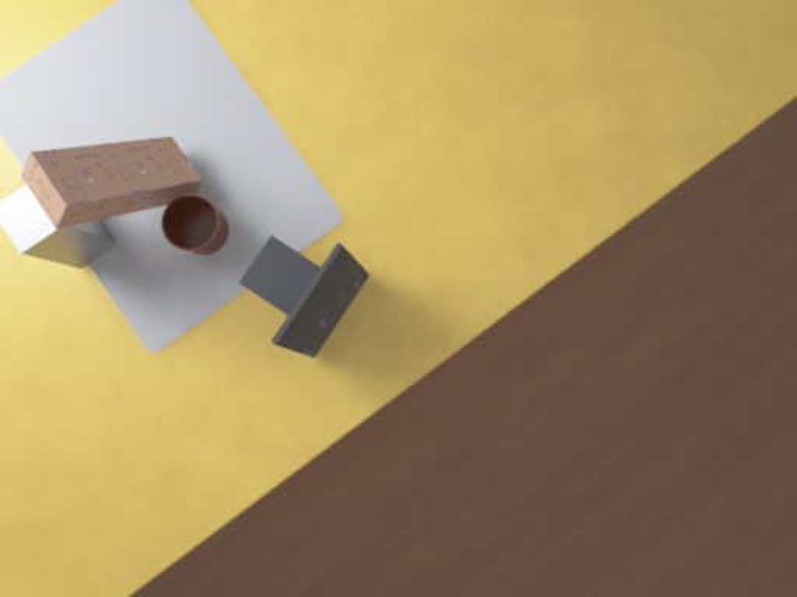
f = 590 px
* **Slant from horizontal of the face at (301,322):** 77°
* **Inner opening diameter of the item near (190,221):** 5.8 centimeters
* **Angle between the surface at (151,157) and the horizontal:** 49°
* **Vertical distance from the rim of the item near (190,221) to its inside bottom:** 3.7 centimeters
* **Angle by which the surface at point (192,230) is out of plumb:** 90°
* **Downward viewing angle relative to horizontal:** 85°
